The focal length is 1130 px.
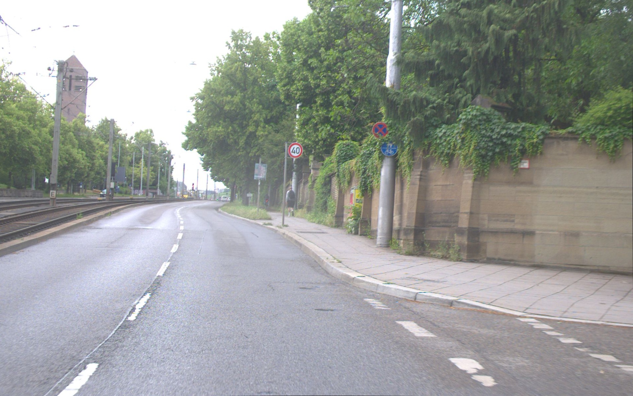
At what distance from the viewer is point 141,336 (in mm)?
11501

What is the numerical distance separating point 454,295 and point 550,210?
7910 millimetres

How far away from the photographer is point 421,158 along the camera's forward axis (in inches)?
1010

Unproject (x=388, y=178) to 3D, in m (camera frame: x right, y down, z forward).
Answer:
(2.09, -0.44, 31.85)

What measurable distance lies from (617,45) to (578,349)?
16.4 meters

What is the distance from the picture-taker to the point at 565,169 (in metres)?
23.2

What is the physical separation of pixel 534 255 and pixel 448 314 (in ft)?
31.0

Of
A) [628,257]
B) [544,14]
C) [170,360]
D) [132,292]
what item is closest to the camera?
[170,360]

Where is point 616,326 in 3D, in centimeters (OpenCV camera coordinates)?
(368, 160, 1377)

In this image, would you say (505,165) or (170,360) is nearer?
(170,360)

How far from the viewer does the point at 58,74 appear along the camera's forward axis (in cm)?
6100

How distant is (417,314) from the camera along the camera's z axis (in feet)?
46.6

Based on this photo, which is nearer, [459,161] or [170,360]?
[170,360]

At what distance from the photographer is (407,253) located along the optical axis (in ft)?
83.3

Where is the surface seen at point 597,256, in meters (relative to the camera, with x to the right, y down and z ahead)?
(5.72, 1.25, 22.81)

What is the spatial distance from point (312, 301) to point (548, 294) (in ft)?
14.0

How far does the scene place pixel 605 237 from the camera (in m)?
22.8

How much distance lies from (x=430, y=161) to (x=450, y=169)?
614 millimetres

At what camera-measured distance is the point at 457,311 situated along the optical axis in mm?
14968

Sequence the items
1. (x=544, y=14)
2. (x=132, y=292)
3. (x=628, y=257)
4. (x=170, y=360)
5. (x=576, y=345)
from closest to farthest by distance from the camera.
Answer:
1. (x=170, y=360)
2. (x=576, y=345)
3. (x=132, y=292)
4. (x=628, y=257)
5. (x=544, y=14)

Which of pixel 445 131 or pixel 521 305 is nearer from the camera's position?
pixel 521 305

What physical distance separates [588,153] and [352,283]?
7.07 m

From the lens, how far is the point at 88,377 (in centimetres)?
892
